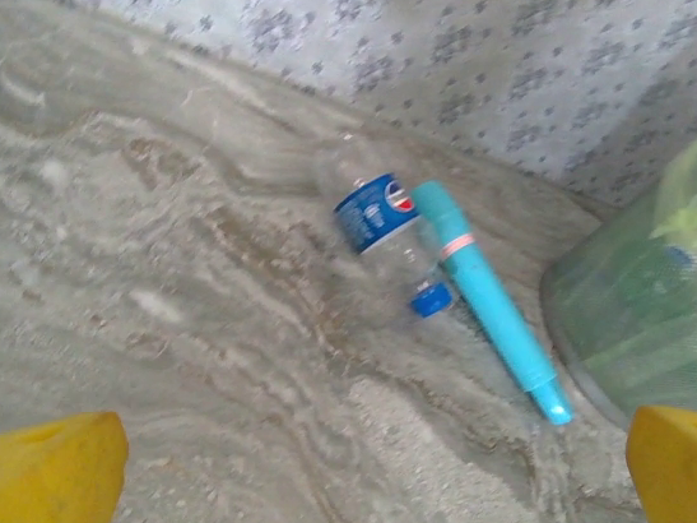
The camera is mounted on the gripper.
[request] At what distance from the camera does the teal tube @ (488, 306) appear?
[reply] Around 427mm
[request] Does the teal tube @ (488, 306) lie on the left-hand or right-hand side of the gripper?
[reply] Right
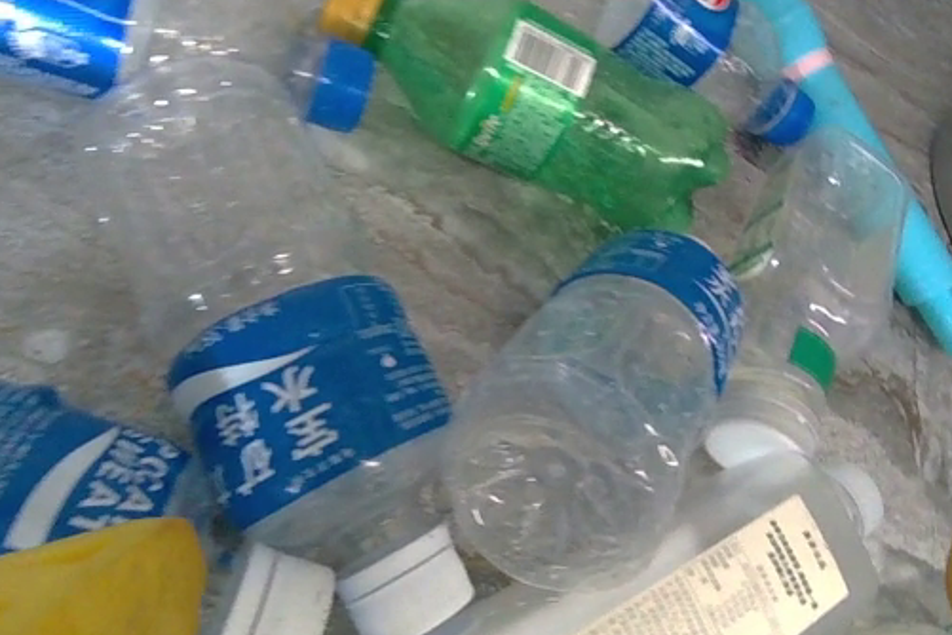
[request] At what distance from the camera does the white label @ (552, 57) appear?
[reply] Around 263mm
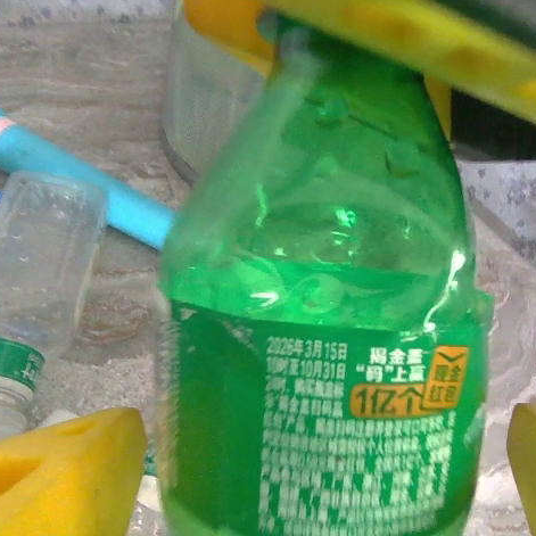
[request] At what distance from the camera does the teal tube @ (50, 162) appear?
[reply] Around 314mm
